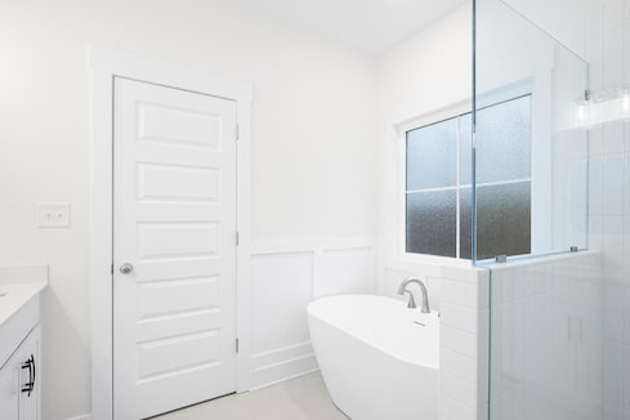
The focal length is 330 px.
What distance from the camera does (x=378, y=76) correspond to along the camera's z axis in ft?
9.85

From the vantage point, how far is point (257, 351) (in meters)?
2.35

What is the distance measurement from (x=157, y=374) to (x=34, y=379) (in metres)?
0.60

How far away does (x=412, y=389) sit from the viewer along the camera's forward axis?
144 cm

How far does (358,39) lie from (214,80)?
49.1 inches

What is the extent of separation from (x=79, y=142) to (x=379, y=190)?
2.12 m

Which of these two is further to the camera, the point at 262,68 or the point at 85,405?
the point at 262,68

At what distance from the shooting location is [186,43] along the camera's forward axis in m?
2.20

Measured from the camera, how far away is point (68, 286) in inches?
73.2

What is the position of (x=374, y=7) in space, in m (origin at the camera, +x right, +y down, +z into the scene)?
(0.42, -1.40, 2.32)

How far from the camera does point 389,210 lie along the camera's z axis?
2.84m

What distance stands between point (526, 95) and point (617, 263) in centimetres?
79

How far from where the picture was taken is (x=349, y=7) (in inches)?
92.3

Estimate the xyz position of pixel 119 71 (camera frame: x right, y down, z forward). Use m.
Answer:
(-1.08, -0.77, 1.99)

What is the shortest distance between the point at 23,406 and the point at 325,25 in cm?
279

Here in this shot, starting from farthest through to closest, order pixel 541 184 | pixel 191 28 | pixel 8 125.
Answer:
pixel 191 28 > pixel 8 125 > pixel 541 184

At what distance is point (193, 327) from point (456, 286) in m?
1.70

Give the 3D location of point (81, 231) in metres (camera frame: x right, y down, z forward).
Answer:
(-1.23, 0.12, 1.90)

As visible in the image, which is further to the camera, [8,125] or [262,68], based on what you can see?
[262,68]

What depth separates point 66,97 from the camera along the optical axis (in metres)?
1.89

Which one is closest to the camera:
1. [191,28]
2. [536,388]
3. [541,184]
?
[536,388]

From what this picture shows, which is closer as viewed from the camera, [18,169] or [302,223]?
[18,169]

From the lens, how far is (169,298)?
2082mm
